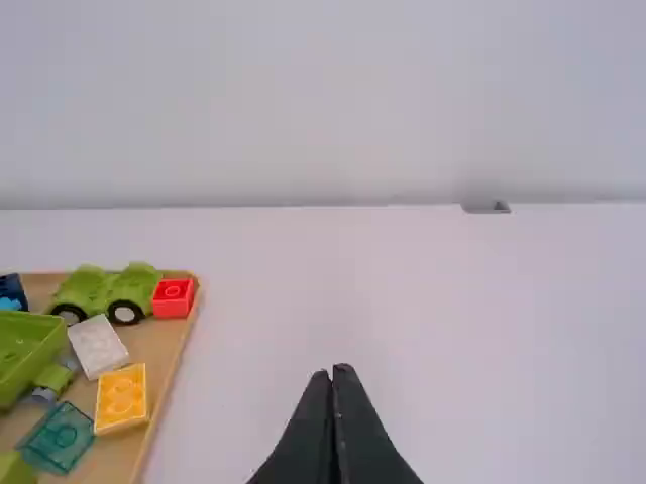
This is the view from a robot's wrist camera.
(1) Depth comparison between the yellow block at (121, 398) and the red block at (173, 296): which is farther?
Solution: the red block
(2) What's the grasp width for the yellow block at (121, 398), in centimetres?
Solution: about 3.3cm
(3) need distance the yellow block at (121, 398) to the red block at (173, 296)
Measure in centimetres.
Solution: about 11.0cm
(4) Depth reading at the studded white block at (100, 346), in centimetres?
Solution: about 32.3cm
